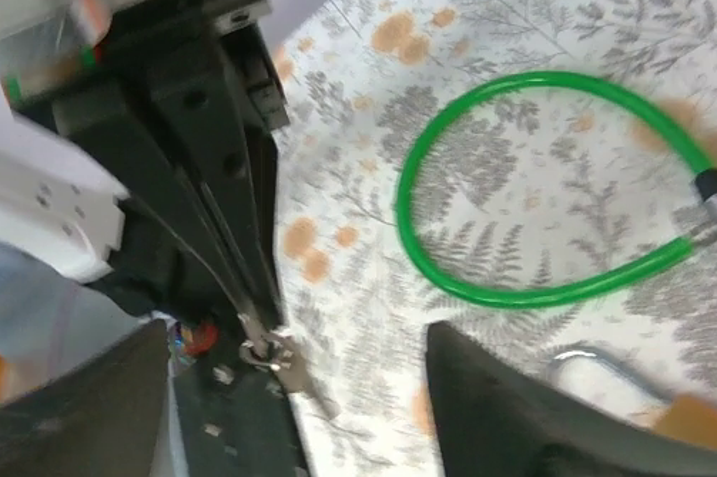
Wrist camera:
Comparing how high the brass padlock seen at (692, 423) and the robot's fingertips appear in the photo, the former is lower.
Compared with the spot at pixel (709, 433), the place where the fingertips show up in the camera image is higher.
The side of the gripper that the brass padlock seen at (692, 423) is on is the right.
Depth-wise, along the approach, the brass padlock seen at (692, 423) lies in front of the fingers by 55 mm.
